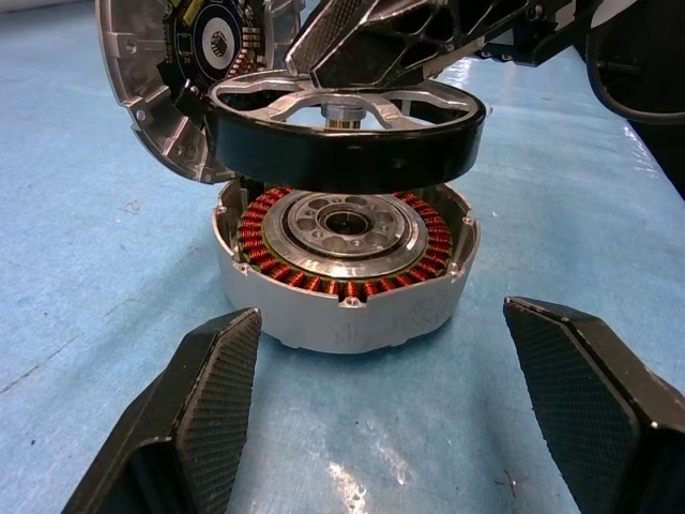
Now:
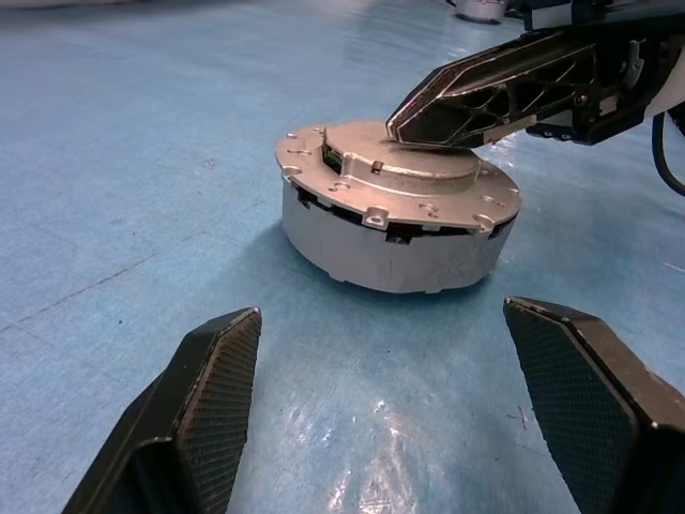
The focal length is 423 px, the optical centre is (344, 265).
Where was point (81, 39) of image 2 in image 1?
out of view
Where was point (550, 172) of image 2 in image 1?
[501, 169]
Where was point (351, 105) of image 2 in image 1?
hidden
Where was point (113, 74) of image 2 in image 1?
[10, 102]
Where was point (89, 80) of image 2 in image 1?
out of view
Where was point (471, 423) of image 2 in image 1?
[457, 500]
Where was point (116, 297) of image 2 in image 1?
[26, 406]
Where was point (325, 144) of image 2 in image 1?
moved
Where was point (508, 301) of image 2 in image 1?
on the gripper
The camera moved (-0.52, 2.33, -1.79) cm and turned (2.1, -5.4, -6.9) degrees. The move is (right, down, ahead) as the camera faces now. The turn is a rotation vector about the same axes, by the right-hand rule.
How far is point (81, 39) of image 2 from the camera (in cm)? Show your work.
Match in image 1: out of view, so can't triangulate
Estimated depth ~ 37.1 cm
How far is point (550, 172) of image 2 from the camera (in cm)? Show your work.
Match in image 1: (501, 169)
Lens distortion: small
Without the rotation = (501, 169) rotated by (-2.1, 5.4, 6.9) degrees = (557, 204)
Parallax in y = 204 - 172 = 32 px
Pixels from centre = 204 - 265 = -61 px
Depth = (focal length * move down - pixels from centre * move ahead) / parallax = (423 * 2.33 - (-61) * (-1.79)) / 32 = (985.59 - 109.19) / 32 = 876.4 / 32 = 27.4 cm
